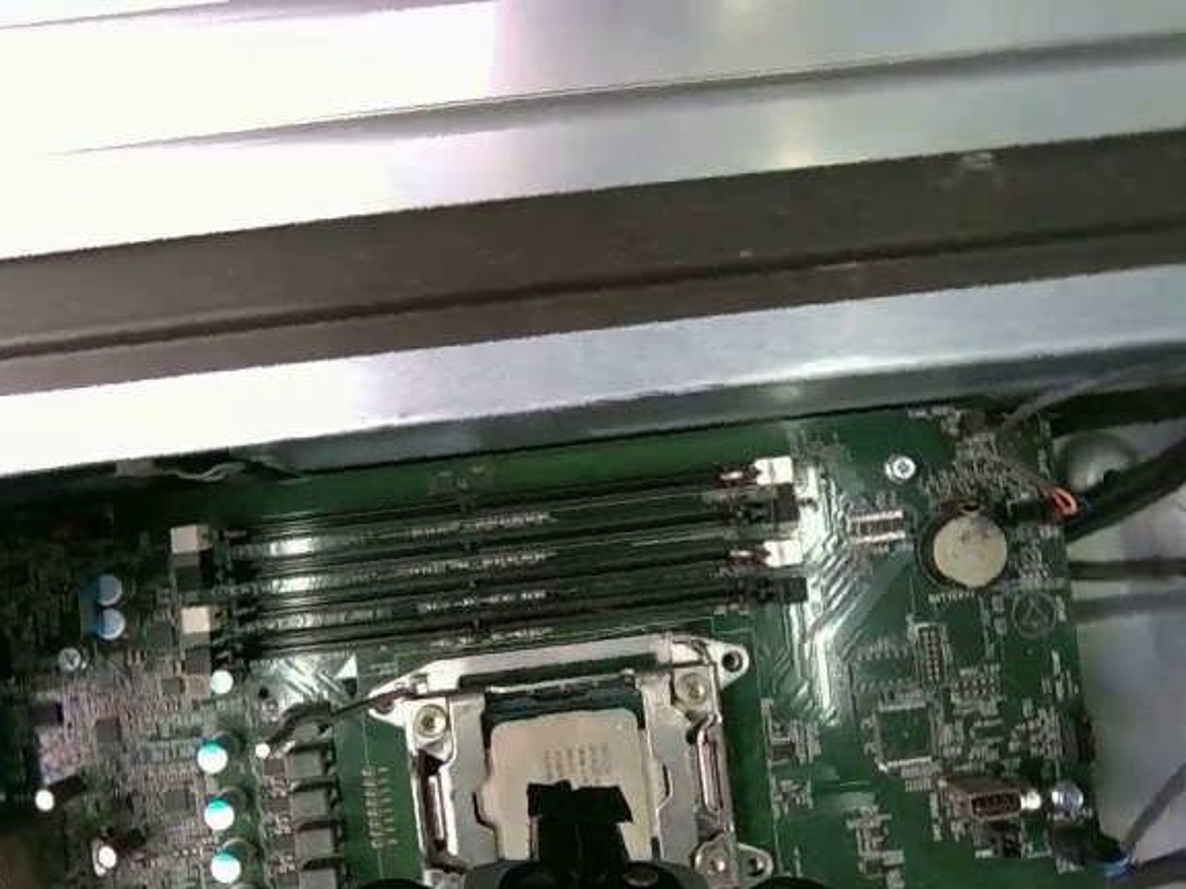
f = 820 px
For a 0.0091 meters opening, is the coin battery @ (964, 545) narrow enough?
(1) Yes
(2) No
2
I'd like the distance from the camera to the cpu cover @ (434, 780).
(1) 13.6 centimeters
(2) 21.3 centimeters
2
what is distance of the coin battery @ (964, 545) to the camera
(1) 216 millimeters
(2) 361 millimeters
1
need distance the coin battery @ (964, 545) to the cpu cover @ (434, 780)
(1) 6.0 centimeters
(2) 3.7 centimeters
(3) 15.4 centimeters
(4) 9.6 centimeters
3
